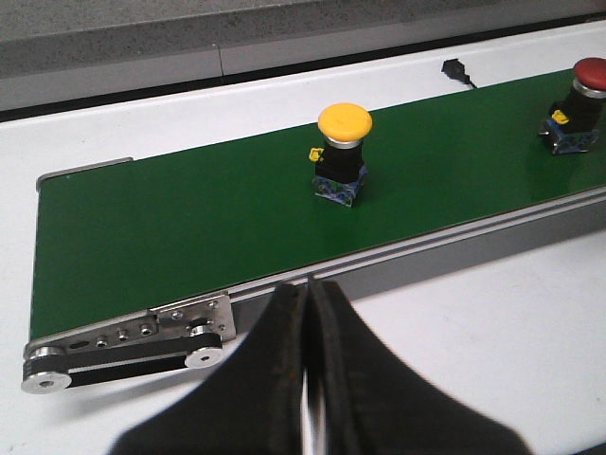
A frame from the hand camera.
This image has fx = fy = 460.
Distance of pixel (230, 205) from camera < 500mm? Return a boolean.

True

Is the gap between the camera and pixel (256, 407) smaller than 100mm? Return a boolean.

True

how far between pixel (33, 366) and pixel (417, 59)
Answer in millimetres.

547

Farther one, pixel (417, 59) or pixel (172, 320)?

pixel (417, 59)

